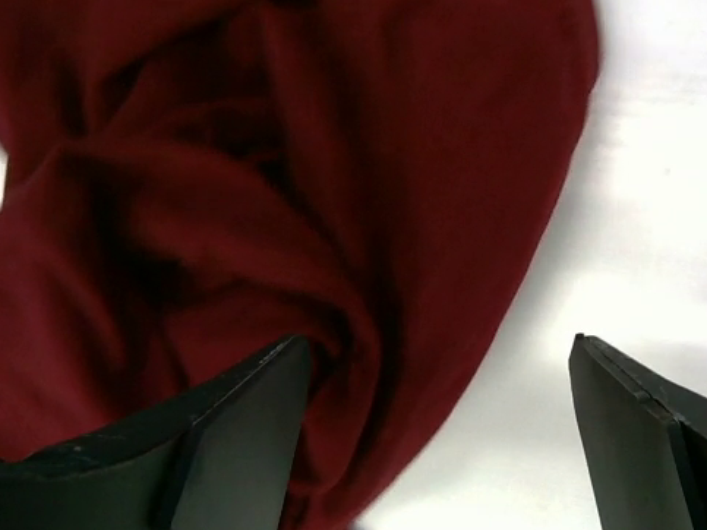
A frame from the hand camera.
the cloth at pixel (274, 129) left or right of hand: left
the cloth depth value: 186 mm
